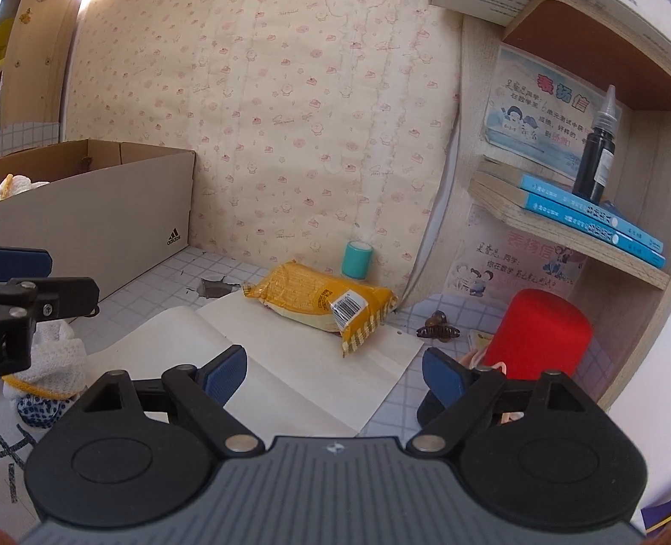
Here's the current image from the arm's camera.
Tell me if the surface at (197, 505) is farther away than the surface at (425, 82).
No.
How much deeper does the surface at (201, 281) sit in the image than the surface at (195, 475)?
26.6cm.
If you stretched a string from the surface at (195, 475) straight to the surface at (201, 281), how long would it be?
29.1cm.
